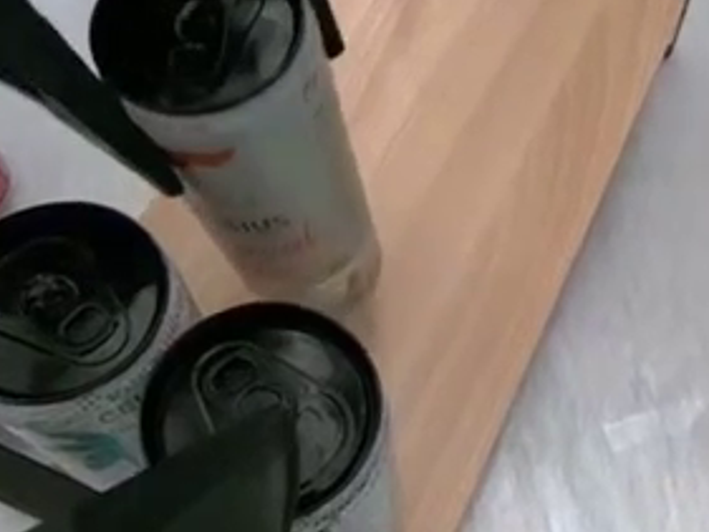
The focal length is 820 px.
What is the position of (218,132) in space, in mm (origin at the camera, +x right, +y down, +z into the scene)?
(-34, -34, 224)

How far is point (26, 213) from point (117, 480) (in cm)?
7.2

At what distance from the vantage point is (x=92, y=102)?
0.721 feet

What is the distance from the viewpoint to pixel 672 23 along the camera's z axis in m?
0.448

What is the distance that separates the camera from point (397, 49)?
45.1cm

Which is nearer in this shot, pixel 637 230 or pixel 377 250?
pixel 377 250

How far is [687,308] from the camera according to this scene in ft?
1.347

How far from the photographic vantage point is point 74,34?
54.4 centimetres

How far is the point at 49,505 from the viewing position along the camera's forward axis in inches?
8.30

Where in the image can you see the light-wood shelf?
(500, 170)

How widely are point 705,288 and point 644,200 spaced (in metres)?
0.063

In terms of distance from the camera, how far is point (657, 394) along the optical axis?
0.387m

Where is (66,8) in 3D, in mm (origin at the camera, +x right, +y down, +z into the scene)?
(-174, -159, 557)

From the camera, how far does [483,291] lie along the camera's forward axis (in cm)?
37.0

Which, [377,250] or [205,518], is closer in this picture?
[205,518]

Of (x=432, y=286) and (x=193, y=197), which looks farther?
(x=432, y=286)

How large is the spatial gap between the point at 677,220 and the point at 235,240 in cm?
27.0
